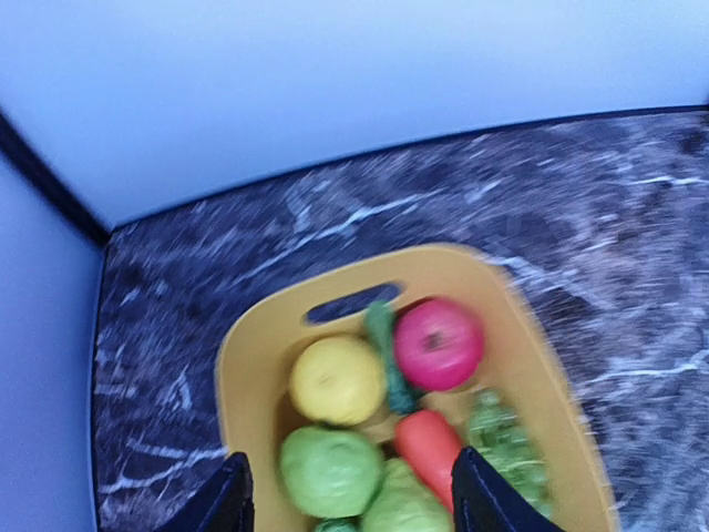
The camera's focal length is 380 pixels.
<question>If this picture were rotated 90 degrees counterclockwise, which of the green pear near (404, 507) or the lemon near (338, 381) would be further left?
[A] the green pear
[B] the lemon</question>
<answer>B</answer>
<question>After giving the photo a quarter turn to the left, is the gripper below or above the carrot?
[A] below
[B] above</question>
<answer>A</answer>
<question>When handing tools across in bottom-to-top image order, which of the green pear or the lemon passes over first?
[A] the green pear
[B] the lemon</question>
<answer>A</answer>
